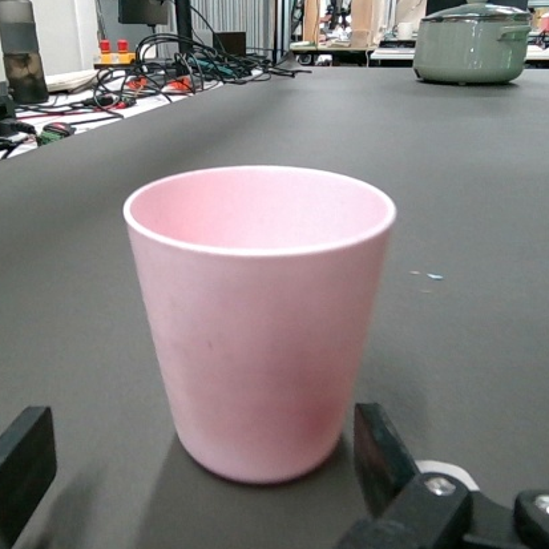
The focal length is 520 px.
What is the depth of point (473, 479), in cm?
15.4
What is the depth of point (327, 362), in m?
0.132
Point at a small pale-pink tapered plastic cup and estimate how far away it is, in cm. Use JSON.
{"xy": [258, 314], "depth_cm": 11.9}
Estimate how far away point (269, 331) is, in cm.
12.2
